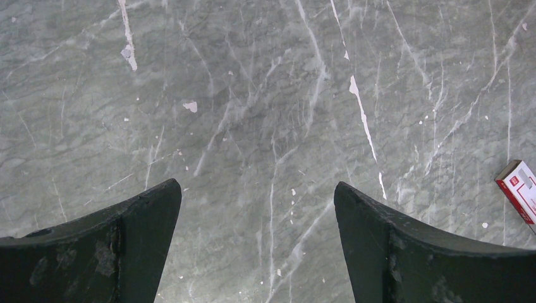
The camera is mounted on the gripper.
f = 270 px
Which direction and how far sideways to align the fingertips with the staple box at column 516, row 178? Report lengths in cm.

right by 29.9

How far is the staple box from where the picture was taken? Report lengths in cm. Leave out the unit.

31.8

